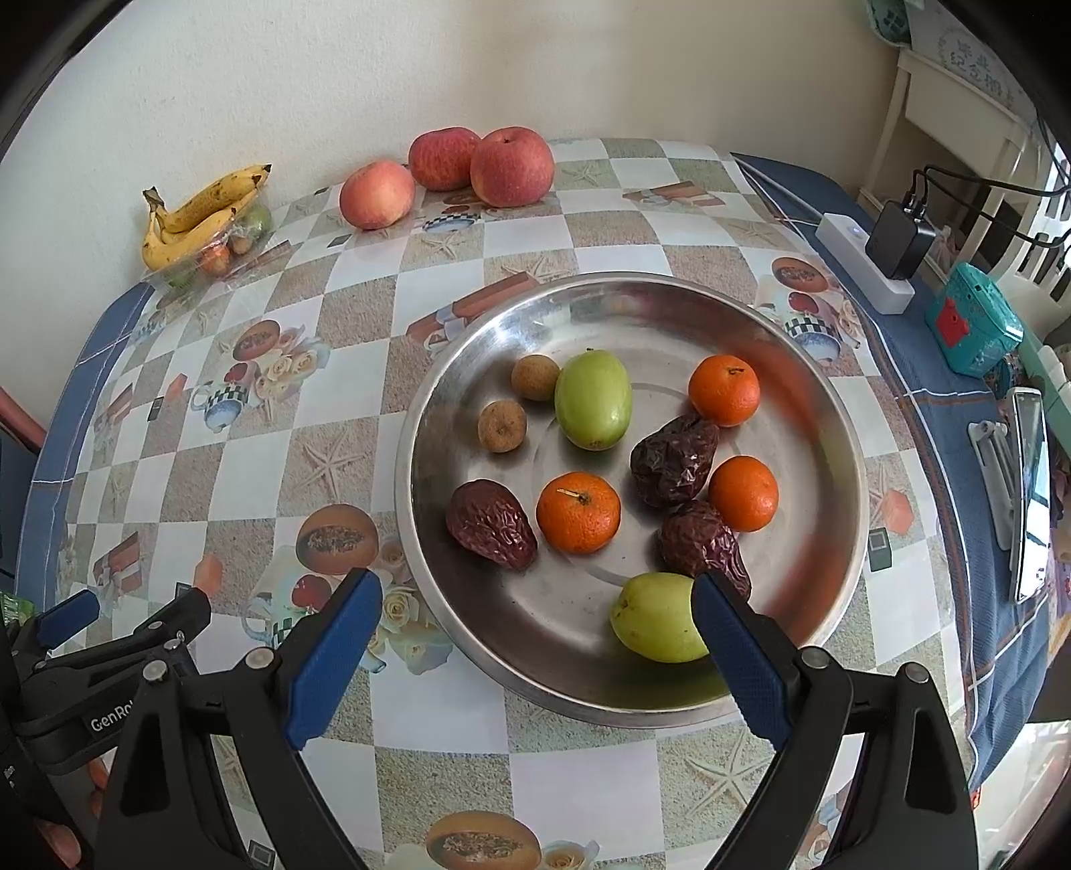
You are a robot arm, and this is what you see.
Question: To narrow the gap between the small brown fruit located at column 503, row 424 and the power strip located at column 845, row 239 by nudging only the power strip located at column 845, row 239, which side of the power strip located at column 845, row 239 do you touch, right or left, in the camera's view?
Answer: right

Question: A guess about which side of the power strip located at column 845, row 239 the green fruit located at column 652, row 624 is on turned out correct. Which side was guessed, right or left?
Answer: left

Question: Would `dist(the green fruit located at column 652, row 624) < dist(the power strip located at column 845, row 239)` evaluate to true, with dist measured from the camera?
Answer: yes

